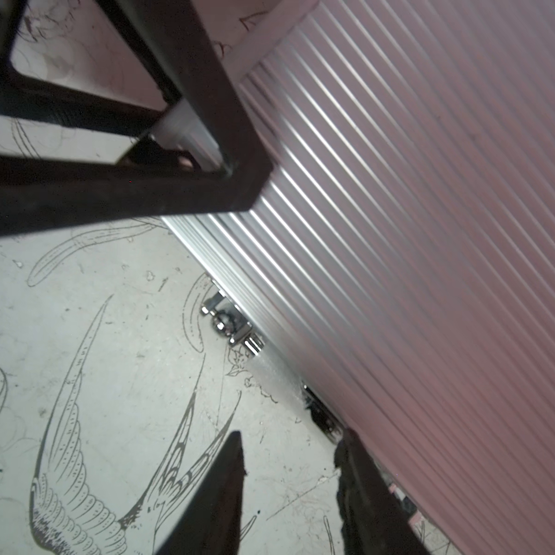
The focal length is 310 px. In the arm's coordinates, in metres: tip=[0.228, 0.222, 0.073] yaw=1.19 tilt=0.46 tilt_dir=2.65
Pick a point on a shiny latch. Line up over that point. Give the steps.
Shiny latch: pixel (232, 326)
Where the gripper would land: (286, 376)
Gap right in the image ≈ -0.028 m
Gap up in the image ≈ 0.024 m
Image right, in the arm's axes = (cos(yaw), sin(yaw)) = (cos(1.19), sin(1.19)) = (0.372, 0.928)
Image up, in the arm's axes = (-sin(yaw), cos(yaw)) = (-0.928, 0.372)
Move = gap right × image right + gap up × image up = -0.028 × (0.372, 0.928) + 0.024 × (-0.928, 0.372) = (-0.033, -0.017) m
New position = tip + move = (0.228, 0.222) + (-0.033, -0.017) = (0.195, 0.205) m
Length of the move = √((-0.033)² + (-0.017)²) = 0.037 m
Lined up before the move (within 0.02 m)? 0.037 ≥ 0.02, so no
